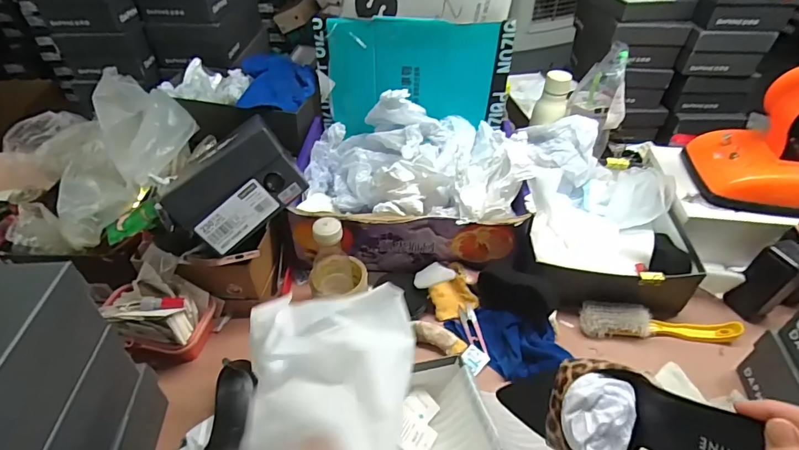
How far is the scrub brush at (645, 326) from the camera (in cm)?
69.1
